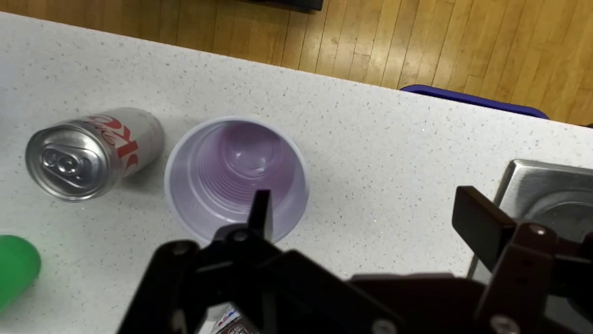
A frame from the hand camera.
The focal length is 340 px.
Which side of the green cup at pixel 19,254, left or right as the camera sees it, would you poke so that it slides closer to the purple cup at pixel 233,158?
left
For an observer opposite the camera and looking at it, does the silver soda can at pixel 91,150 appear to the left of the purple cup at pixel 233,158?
no
